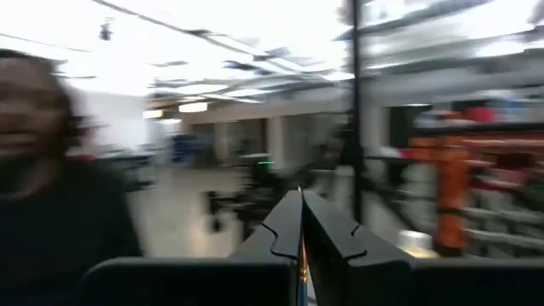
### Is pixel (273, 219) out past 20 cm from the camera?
No

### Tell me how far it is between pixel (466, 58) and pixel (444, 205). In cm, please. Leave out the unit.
301.6

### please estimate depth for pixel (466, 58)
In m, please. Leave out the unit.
3.985

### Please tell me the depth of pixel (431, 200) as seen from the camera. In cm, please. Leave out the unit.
232.0

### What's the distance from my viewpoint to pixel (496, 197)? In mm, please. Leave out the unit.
1810

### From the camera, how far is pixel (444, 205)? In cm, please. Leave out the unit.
209.0

